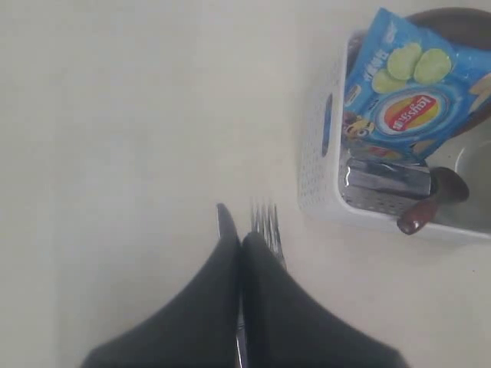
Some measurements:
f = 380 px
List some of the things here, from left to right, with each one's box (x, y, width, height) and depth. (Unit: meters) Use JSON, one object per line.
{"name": "silver fork", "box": [251, 202, 35, 66], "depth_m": 0.339}
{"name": "white plastic basket", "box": [298, 34, 193, 209], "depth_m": 0.287}
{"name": "blue chip bag", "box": [343, 8, 148, 156], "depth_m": 0.289}
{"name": "brown bowl", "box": [348, 8, 143, 128], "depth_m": 0.284}
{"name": "dark red spoon", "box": [397, 167, 73, 68], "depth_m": 0.339}

